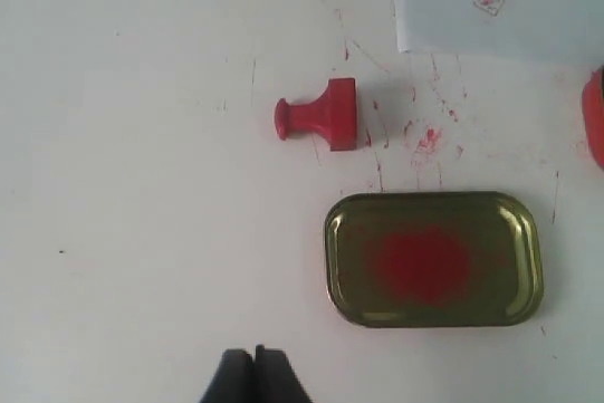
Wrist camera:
the gold tin at pixel <446, 259> actual length (cm)	13
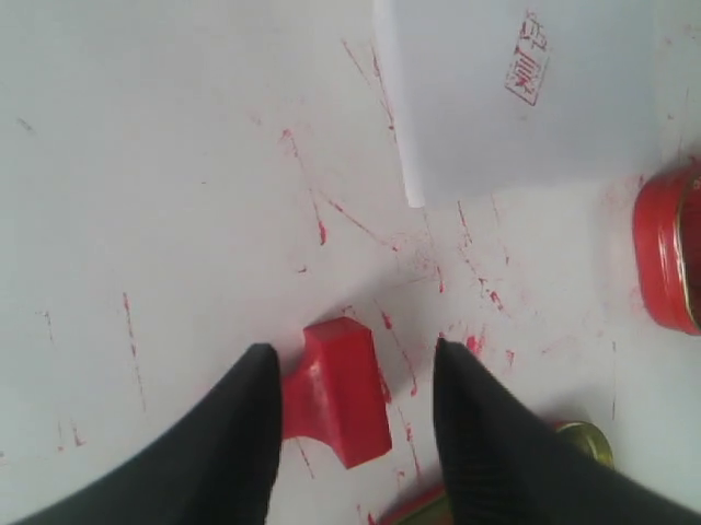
the red stamp at pixel <531, 54> actual length (cm)	3
